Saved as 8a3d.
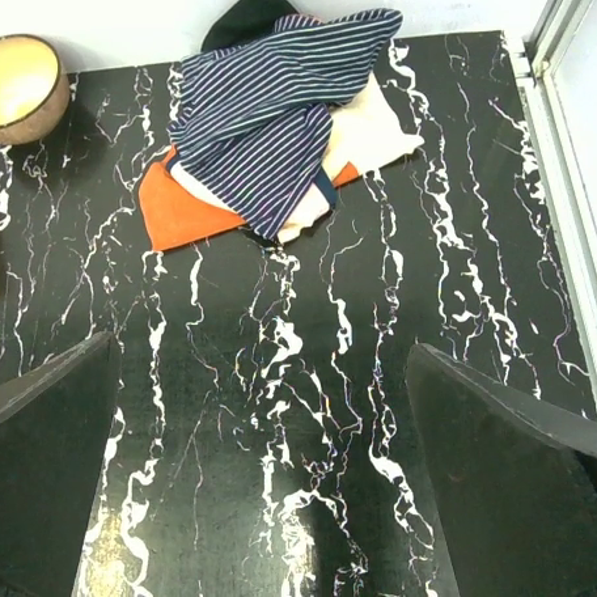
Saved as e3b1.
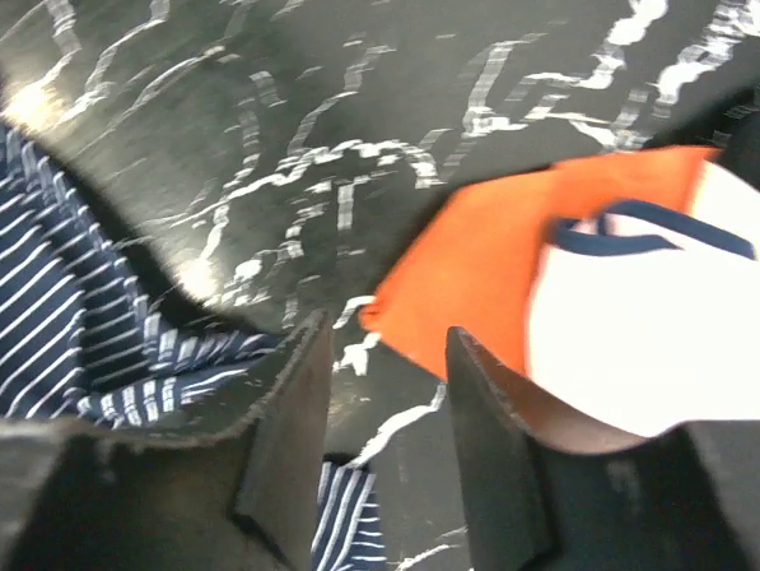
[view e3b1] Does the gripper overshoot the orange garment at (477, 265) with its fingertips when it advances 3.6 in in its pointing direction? yes
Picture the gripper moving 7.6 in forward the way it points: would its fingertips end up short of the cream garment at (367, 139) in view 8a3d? yes
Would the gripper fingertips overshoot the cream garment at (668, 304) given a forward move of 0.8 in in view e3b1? no
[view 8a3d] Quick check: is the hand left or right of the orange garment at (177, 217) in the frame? right
